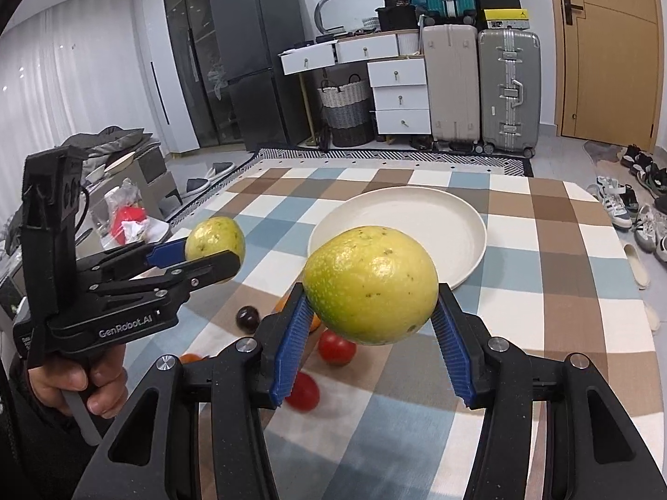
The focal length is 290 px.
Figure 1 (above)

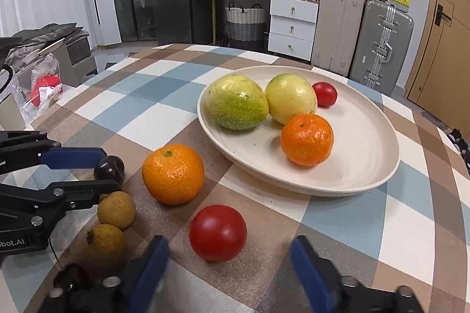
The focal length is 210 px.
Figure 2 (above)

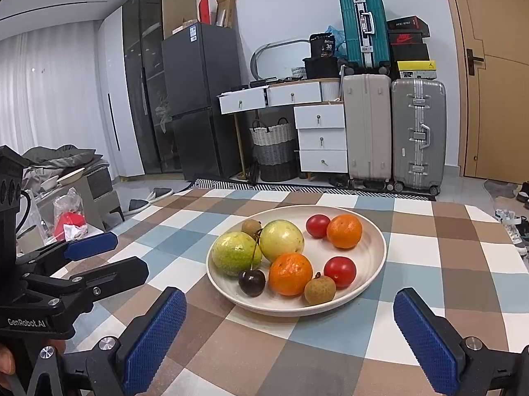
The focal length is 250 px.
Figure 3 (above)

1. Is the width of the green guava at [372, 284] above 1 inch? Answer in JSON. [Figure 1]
{"estimate": true}
